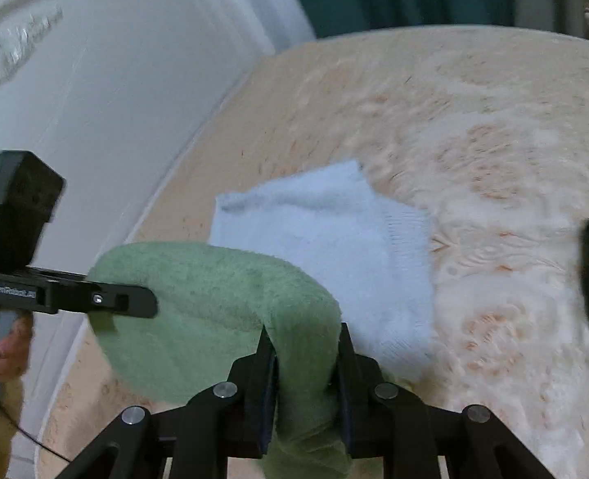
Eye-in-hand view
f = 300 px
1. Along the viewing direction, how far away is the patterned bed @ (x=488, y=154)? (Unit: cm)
35.5 cm.
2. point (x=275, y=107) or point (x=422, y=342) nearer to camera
Point (x=422, y=342).
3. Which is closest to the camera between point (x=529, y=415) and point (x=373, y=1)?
Point (x=529, y=415).
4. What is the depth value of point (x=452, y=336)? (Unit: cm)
25.6 cm.
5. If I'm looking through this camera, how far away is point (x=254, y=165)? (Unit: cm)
55.7 cm.
